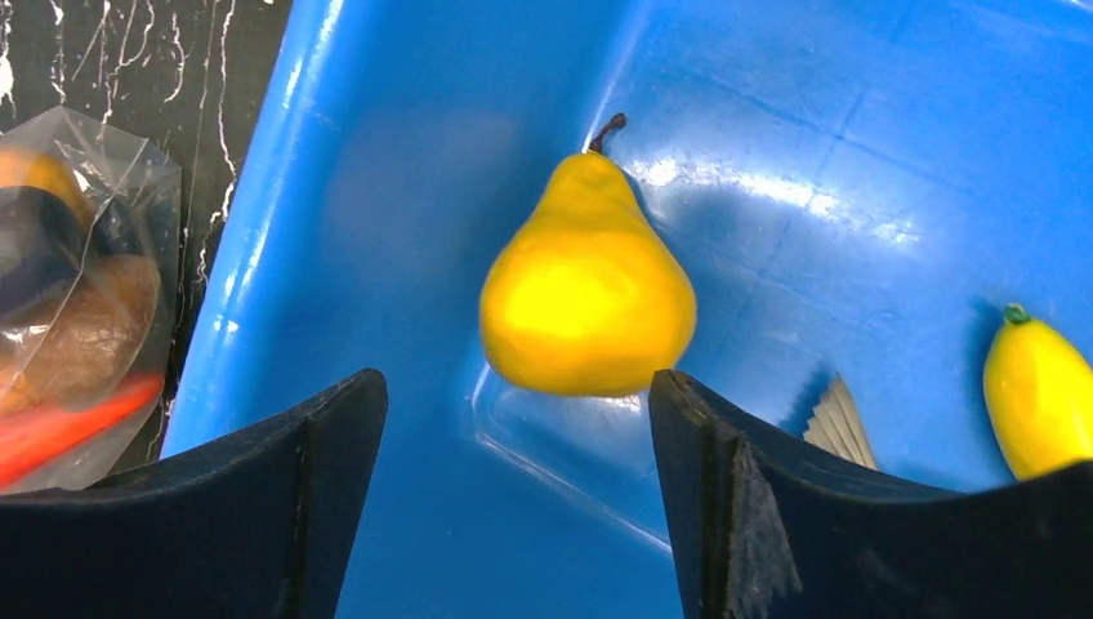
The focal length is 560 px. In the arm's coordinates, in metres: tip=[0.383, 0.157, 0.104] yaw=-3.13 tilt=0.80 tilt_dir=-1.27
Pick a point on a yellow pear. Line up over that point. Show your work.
Yellow pear: pixel (585, 303)
Spot straight below the gripper: (529, 370)
Offset right in the picture ≈ 0.015 m
Offset up in the picture ≈ 0.020 m
Picture right, in the arm's axes = (cos(yaw), sin(yaw)) = (cos(-3.13), sin(-3.13)) = (-1.000, -0.012)
Picture up, in the arm's axes = (-sin(yaw), cos(yaw)) = (0.012, -1.000)
Move = offset right × picture right + offset up × picture up = 0.015 × (-1.000, -0.012) + 0.020 × (0.012, -1.000) = (-0.015, -0.020) m
Goal = tip + move = (0.383, 0.157) + (-0.015, -0.020) = (0.368, 0.137) m
Length of the move = √((-0.015)² + (-0.020)²) = 0.025 m
Lined up to begin with (within 0.02 m)? 0.025 ≥ 0.02, so no
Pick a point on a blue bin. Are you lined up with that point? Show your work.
Blue bin: pixel (852, 147)
Spot straight below the gripper: (529, 370)
Offset right in the picture ≈ 0.097 m
Offset up in the picture ≈ 0.070 m
Picture right, in the arm's axes = (cos(yaw), sin(yaw)) = (cos(-3.13), sin(-3.13)) = (-1.000, -0.012)
Picture up, in the arm's axes = (-sin(yaw), cos(yaw)) = (0.012, -1.000)
Move = offset right × picture right + offset up × picture up = 0.097 × (-1.000, -0.012) + 0.070 × (0.012, -1.000) = (-0.096, -0.071) m
Goal = tip + move = (0.383, 0.157) + (-0.096, -0.071) = (0.287, 0.086) m
Length of the move = √((-0.096)² + (-0.071)²) = 0.119 m
Lined up (within 0.02 m)? 0.119 ≥ 0.02, so no
